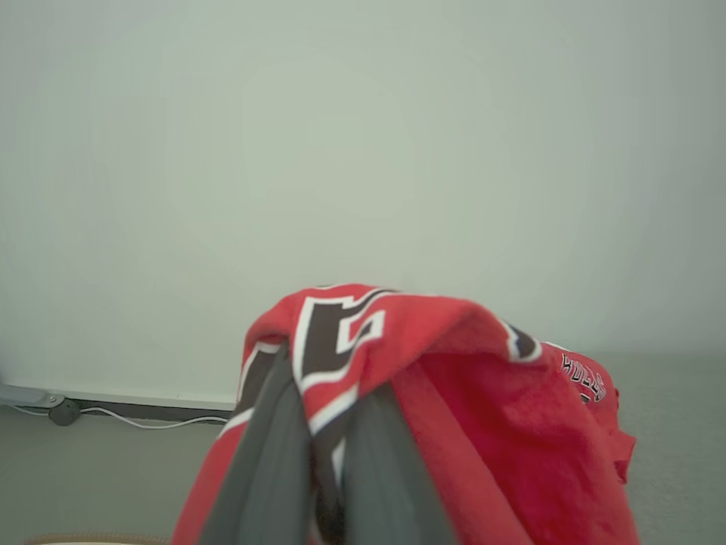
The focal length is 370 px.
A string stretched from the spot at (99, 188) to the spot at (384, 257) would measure 501 mm.
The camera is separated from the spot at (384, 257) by 645 mm.
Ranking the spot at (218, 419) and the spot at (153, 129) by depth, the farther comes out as the spot at (218, 419).
